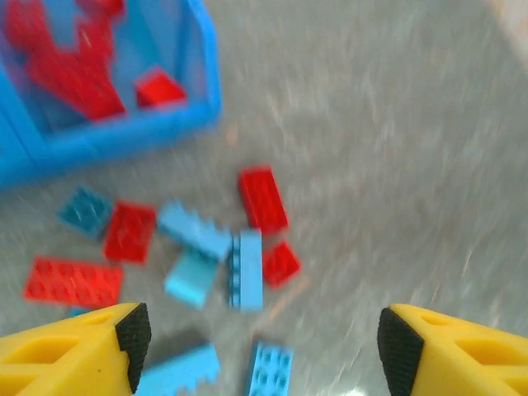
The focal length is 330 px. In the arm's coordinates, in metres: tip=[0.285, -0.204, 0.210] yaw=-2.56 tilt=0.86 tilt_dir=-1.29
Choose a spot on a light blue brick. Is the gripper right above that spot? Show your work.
Light blue brick: pixel (190, 280)
Spot straight below the gripper: (191, 319)
Gap right in the image ≈ -0.007 m
Gap up in the image ≈ 0.027 m
Image right, in the arm's axes = (cos(yaw), sin(yaw)) = (cos(-2.56), sin(-2.56)) = (-0.836, -0.549)
Image up, in the arm's axes = (-sin(yaw), cos(yaw)) = (0.549, -0.836)
Move = gap right × image right + gap up × image up = -0.007 × (-0.836, -0.549) + 0.027 × (0.549, -0.836) = (0.021, -0.019) m
New position = tip + move = (0.285, -0.204) + (0.021, -0.019) = (0.306, -0.223) m
Distance to move = √(0.021² + (-0.019)²) = 0.028 m
Lined up (within 0.02 m)? 0.028 ≥ 0.02, so no
